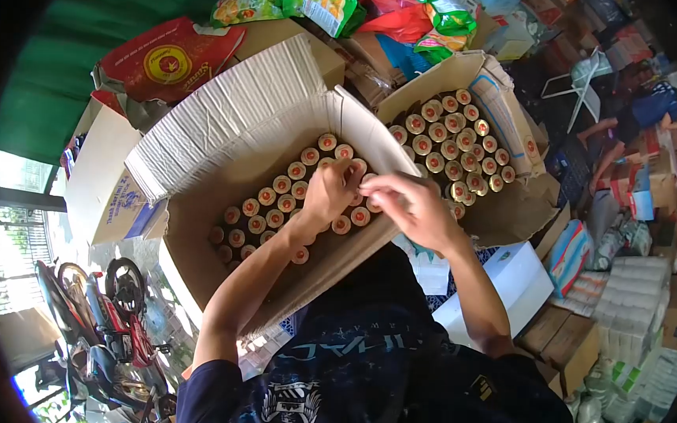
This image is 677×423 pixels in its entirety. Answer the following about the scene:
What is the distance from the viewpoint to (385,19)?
1.366 feet

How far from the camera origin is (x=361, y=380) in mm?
195

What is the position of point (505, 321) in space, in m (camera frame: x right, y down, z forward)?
(0.271, 0.180, 0.297)

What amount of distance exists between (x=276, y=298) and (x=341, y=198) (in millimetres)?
388

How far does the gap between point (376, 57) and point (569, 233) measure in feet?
6.129

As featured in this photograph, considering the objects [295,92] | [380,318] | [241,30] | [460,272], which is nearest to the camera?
[460,272]

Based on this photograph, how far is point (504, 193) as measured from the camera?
1.894 feet

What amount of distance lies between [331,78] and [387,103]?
0.676 ft

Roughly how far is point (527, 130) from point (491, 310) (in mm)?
476

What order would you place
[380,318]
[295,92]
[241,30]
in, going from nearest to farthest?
[380,318], [295,92], [241,30]

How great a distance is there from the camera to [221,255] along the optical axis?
1.925 ft

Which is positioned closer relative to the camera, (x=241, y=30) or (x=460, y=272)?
(x=460, y=272)

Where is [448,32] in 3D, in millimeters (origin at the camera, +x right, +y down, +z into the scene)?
(269, -461, 443)

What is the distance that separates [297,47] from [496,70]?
1.557 feet

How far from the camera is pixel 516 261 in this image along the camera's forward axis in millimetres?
1125

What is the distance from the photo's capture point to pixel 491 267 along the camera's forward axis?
122.1 centimetres

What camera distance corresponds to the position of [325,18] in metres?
0.448

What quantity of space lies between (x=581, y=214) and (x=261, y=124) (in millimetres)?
2502

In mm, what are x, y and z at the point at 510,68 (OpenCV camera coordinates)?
(1572, -1370, 1535)

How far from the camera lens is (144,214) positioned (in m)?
0.536

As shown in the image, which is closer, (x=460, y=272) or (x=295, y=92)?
(x=460, y=272)

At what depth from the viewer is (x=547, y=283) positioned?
1.081 metres
